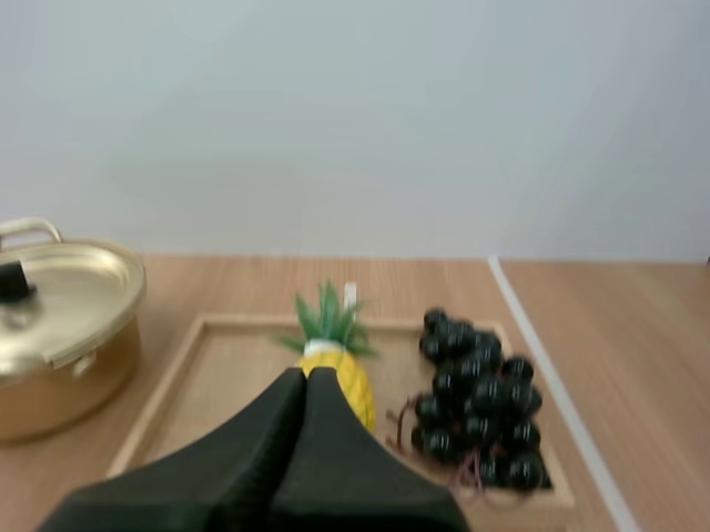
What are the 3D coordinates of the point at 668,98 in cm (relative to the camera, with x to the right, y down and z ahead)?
(30.3, -16.8, 41.4)

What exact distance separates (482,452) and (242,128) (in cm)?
36.4

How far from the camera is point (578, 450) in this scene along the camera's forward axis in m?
0.29

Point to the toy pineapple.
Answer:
(340, 371)

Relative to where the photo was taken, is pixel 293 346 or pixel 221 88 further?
pixel 221 88

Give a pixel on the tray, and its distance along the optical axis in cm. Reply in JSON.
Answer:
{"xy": [232, 371], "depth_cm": 33.4}

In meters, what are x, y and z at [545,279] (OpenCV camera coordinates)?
(0.207, 0.011, 0.473)

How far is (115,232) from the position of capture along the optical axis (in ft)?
1.64

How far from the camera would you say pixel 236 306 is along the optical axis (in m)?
0.42

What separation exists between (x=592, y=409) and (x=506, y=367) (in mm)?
86

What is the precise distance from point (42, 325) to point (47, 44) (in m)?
0.28

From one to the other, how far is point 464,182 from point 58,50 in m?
0.41

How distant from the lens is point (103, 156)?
1.481 feet

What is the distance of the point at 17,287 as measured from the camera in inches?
11.44

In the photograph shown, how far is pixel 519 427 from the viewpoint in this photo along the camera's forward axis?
24.8cm

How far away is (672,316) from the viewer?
1.370 ft

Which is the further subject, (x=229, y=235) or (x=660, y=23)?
(x=229, y=235)

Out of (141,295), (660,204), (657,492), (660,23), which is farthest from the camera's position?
(660,204)

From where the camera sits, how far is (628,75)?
40.4 cm
